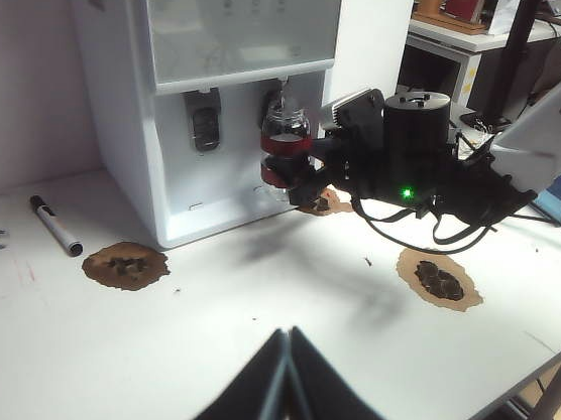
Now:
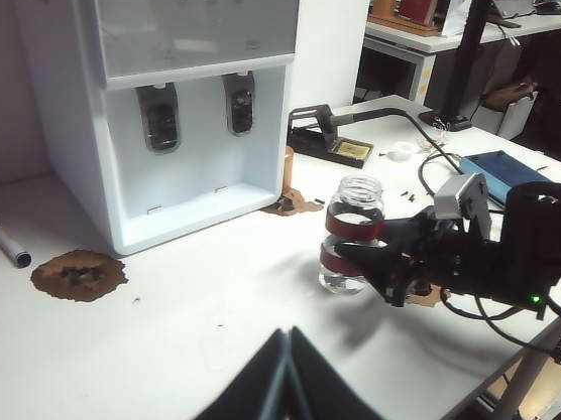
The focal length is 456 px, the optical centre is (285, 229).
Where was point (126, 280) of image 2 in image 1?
[168, 272]
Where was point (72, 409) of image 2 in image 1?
[116, 389]
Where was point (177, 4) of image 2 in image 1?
[223, 13]
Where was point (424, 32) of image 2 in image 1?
[470, 31]
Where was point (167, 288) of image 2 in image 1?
[206, 281]
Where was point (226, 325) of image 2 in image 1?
[259, 319]
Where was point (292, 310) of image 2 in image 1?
[321, 308]
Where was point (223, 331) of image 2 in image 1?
[256, 325]
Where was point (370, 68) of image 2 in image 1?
[414, 67]
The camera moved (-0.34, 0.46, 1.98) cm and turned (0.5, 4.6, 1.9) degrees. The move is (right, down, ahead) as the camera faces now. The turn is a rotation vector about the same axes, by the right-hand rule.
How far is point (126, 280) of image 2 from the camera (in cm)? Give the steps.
Same point in image 1: (168, 272)
Lens distortion: small
Corrected for the turn = (168, 272) rotated by (-0.5, -4.6, -1.9) degrees = (130, 282)
Shift in x = 130 - 126 = 4 px, too small to triangulate
Estimated depth: about 55.3 cm
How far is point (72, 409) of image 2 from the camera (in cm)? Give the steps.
Same point in image 1: (116, 389)
Lens distortion: small
Corrected for the turn = (116, 389) rotated by (-0.5, -4.6, -1.9) degrees = (78, 405)
Shift in x = 78 - 72 = 6 px, too small to triangulate
Estimated depth: about 41.8 cm
